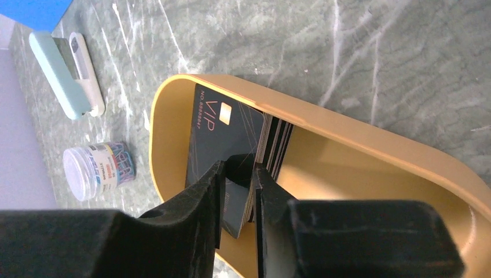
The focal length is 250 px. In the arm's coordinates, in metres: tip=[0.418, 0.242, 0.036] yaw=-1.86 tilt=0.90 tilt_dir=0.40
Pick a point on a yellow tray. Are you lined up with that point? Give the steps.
Yellow tray: at (350, 160)
Going straight down, the gripper lands at: (240, 169)
Offset right in the image ≈ 0.055 m
Offset up in the image ≈ 0.010 m
Image right, in the arm's axes = (cos(yaw), sin(yaw)) = (cos(-1.86), sin(-1.86)) = (-0.285, -0.958)
Image up, in the arm's axes = (-sin(yaw), cos(yaw)) = (0.958, -0.285)
Move = offset right × image right + offset up × image up = 0.055 × (-0.285, -0.958) + 0.010 × (0.958, -0.285) = (-0.006, -0.056) m
Goal = tip + move = (0.418, 0.242) + (-0.006, -0.056) = (0.412, 0.186) m
Length of the move = √((-0.006)² + (-0.056)²) = 0.056 m
Lined up (within 0.02 m)? 0.056 ≥ 0.02, so no
